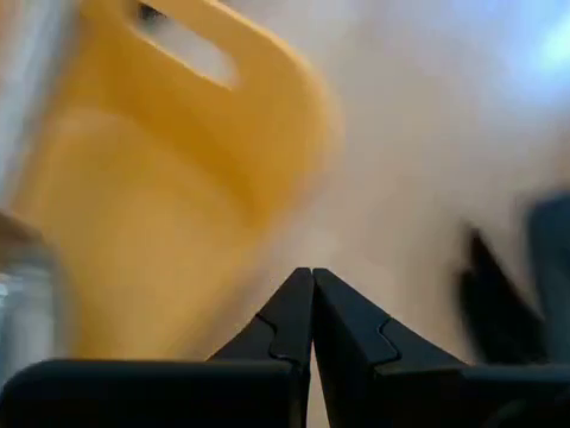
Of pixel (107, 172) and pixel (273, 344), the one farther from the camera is pixel (107, 172).
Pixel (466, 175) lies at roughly 21 centimeters from the camera.
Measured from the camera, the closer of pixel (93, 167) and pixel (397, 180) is pixel (93, 167).
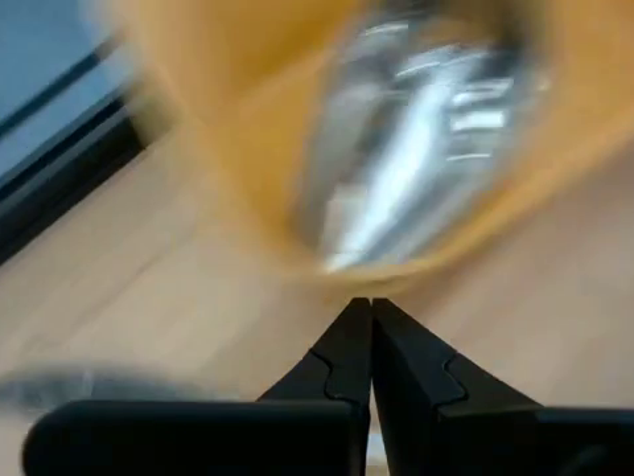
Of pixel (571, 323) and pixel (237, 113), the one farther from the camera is pixel (237, 113).
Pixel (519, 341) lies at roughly 15 centimeters from the camera.
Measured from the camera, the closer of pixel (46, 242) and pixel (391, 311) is pixel (391, 311).
